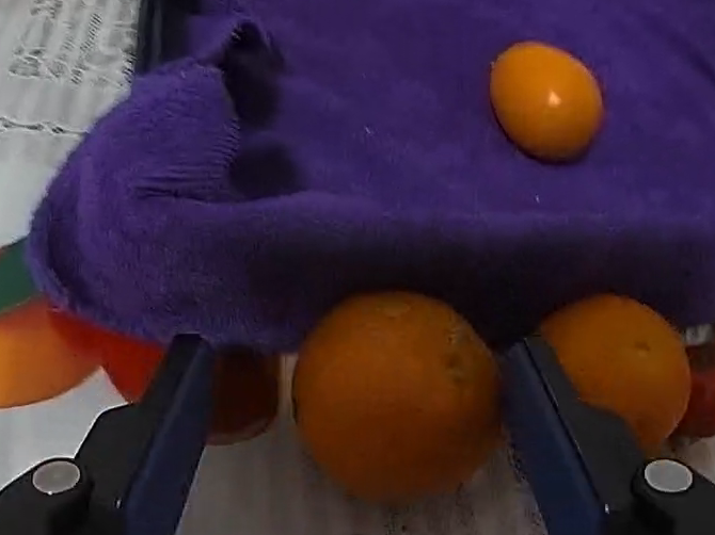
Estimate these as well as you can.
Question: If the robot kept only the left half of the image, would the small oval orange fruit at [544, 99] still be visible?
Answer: No

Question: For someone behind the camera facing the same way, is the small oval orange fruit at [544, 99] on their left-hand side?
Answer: No

